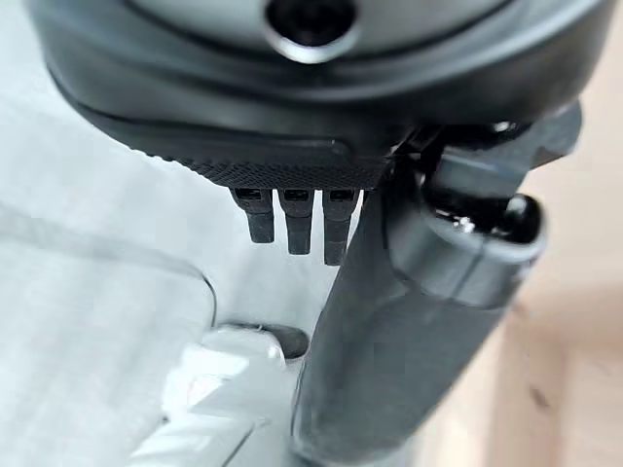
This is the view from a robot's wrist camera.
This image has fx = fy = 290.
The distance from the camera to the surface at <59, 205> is 54.8 centimetres.
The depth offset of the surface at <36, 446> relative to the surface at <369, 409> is 38.3 centimetres.
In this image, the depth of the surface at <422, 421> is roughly 8.7 centimetres.
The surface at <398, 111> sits 5.0 centimetres from the camera.
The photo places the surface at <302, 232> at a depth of 17.3 centimetres.
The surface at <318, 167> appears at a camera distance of 6.9 centimetres.
